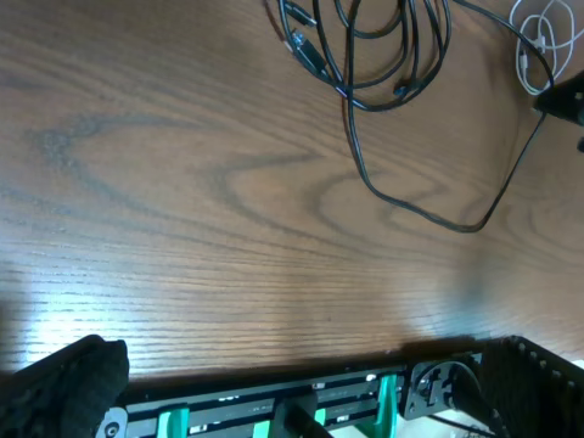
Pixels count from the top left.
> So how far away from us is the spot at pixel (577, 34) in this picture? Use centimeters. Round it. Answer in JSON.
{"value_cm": 59}
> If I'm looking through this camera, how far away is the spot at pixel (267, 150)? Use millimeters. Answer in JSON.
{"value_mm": 335}
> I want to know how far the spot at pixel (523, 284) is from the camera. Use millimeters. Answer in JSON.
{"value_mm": 606}
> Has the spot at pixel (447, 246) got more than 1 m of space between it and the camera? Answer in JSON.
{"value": false}
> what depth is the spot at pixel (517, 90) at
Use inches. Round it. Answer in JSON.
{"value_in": 21}
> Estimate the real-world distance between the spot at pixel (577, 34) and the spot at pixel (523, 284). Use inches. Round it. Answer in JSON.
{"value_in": 16}
